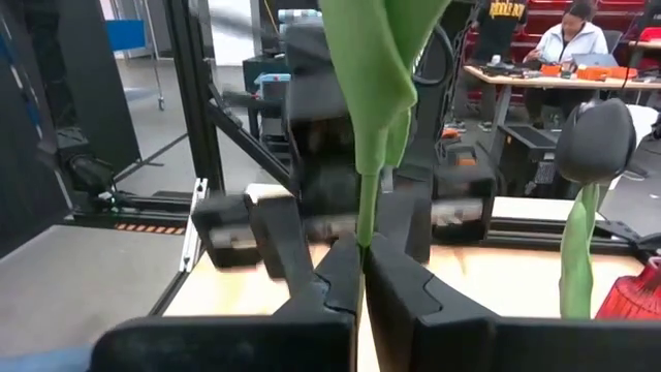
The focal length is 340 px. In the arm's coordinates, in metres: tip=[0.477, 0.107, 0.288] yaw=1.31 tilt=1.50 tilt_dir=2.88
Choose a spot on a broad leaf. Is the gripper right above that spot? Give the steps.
Broad leaf: pixel (377, 62)
Going straight down, the gripper lands at: (364, 244)
Error right in the image ~ 0.002 m
Error up in the image ~ -0.007 m (as if seen from straight overhead; perspective puts the point's pixel above the landing spot)
Image right, in the arm's axes = (cos(yaw), sin(yaw)) = (cos(1.31), sin(1.31)) = (0.258, 0.966)
Image up, in the arm's axes = (-sin(yaw), cos(yaw)) = (-0.966, 0.258)
Move = error right * image right + error up * image up = 0.002 * (0.258, 0.966) + (-0.007) * (-0.966, 0.258) = (0.007, 0.000) m
Target = tip + move = (0.477, 0.107) + (0.007, 0.000) = (0.484, 0.107) m
Distance to move = sqrt(0.007**2 + 0.000**2) = 0.007 m
Lined up (within 0.02 m)? 0.007 < 0.02, so yes
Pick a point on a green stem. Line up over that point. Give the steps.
Green stem: pixel (364, 229)
Going straight down, the gripper lands at: (364, 244)
Error right in the image ~ -0.001 m
Error up in the image ~ -0.008 m (as if seen from straight overhead; perspective puts the point's pixel above the landing spot)
Image right, in the arm's axes = (cos(yaw), sin(yaw)) = (cos(1.31), sin(1.31)) = (0.258, 0.966)
Image up, in the arm's axes = (-sin(yaw), cos(yaw)) = (-0.966, 0.258)
Move = error right * image right + error up * image up = -0.001 * (0.258, 0.966) + (-0.008) * (-0.966, 0.258) = (0.007, -0.003) m
Target = tip + move = (0.477, 0.107) + (0.007, -0.003) = (0.484, 0.104) m
Distance to move = sqrt(0.007**2 + (-0.003)**2) = 0.008 m
Already lined up (within 0.02 m)? 0.008 < 0.02, so yes
